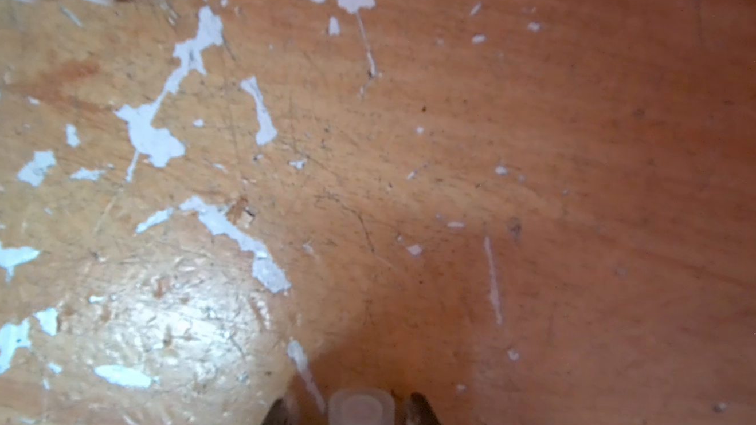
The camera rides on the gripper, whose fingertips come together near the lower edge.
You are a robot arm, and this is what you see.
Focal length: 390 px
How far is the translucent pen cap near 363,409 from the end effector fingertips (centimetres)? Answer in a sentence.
The gap from the gripper tips to the translucent pen cap near 363,409 is around 0.5 cm.
